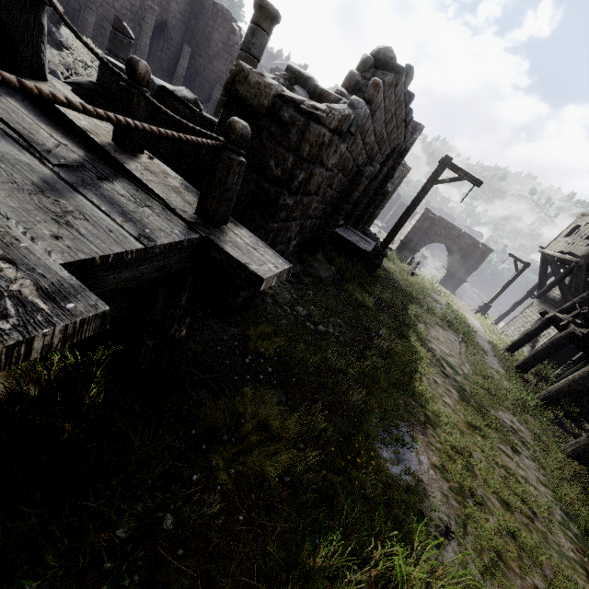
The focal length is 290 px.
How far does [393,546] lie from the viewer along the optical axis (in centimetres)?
281

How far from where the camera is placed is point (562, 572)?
3.76m

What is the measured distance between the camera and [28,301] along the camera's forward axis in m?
1.14

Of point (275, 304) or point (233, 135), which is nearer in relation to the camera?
point (233, 135)

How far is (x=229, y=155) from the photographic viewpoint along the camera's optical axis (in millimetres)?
2166

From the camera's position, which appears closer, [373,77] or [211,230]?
[211,230]

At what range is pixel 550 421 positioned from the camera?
8.43 metres

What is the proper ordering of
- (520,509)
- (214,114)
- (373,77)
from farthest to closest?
1. (214,114)
2. (373,77)
3. (520,509)

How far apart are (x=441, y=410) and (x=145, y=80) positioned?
6.27m

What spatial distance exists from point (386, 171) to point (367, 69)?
10267mm

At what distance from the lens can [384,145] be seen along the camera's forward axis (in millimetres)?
9844

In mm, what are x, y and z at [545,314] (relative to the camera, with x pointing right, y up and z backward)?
(10977, -866, -12891)

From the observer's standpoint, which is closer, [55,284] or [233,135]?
[55,284]

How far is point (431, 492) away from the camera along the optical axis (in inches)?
144

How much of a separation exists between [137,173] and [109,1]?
81.3 feet

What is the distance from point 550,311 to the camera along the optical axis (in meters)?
12.6

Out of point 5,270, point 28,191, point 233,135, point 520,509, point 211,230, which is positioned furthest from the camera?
point 520,509

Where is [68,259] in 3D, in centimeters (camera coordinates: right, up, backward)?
(-109, 17, -142)

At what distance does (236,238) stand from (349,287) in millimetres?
6566

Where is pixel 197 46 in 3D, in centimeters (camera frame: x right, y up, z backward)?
(-765, 1955, -2322)

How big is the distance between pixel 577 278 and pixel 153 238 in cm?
2088

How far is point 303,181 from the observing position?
13.1 feet

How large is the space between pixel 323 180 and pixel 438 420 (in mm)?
4478
